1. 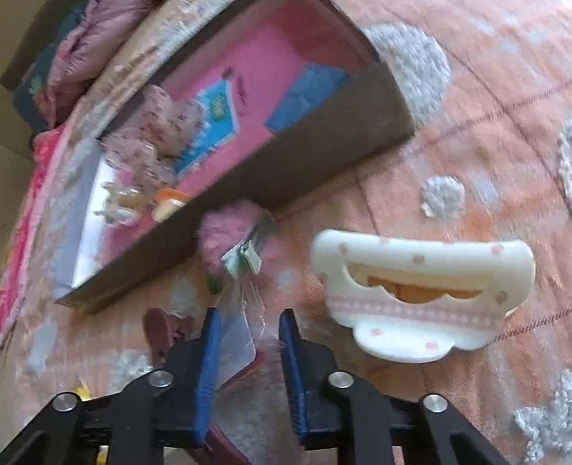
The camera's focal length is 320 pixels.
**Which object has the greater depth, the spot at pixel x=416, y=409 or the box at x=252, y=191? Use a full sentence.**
Between the spot at pixel x=416, y=409 and the box at x=252, y=191, the more distant from the lens is the box at x=252, y=191.

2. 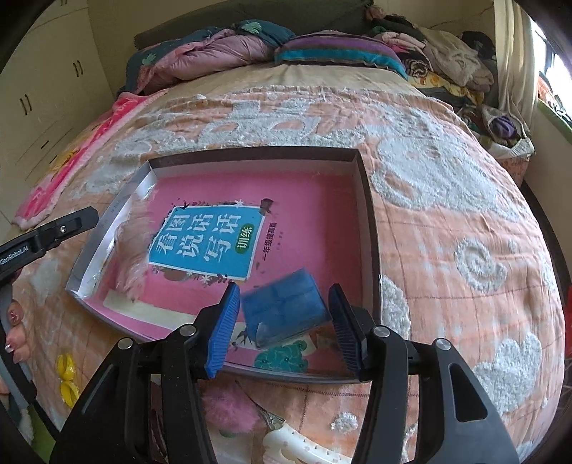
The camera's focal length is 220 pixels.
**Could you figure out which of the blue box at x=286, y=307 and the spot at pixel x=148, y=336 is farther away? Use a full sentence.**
Between the spot at pixel x=148, y=336 and the blue box at x=286, y=307, the one that lies farther from the camera is the spot at pixel x=148, y=336.

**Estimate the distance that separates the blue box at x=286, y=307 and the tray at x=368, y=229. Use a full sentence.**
The vector from the blue box at x=286, y=307 to the tray at x=368, y=229 has a length of 103 mm.

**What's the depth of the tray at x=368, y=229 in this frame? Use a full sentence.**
Along the camera's viewing axis, the tray at x=368, y=229 is 170 mm out.

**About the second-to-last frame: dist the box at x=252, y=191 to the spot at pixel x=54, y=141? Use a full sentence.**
From the box at x=252, y=191 to the spot at pixel x=54, y=141 it is 1081 mm.

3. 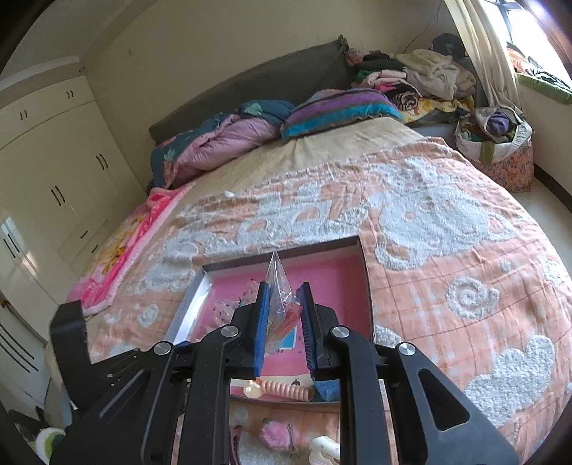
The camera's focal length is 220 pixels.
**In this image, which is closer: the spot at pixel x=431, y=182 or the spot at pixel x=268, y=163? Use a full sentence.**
Checking the spot at pixel x=431, y=182 against the spot at pixel x=268, y=163, the one with less depth is the spot at pixel x=431, y=182.

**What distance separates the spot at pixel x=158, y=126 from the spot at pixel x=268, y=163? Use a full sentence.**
The segment joining the spot at pixel x=158, y=126 and the spot at pixel x=268, y=163 has a length of 1858 mm.

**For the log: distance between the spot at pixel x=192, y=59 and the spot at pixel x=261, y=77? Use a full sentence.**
A straight line from the spot at pixel x=192, y=59 to the spot at pixel x=261, y=77 would be 842 mm long.

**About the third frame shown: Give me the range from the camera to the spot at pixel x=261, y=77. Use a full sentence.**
Seen from the camera, the spot at pixel x=261, y=77 lies at a depth of 1568 mm.

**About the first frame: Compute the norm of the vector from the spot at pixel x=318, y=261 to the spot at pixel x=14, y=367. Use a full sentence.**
The distance separating the spot at pixel x=318, y=261 and the spot at pixel x=14, y=367 is roughly 686 mm.

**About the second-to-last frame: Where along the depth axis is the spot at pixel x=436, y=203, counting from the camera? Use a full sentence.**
The range from the camera to the spot at pixel x=436, y=203 is 215 mm.

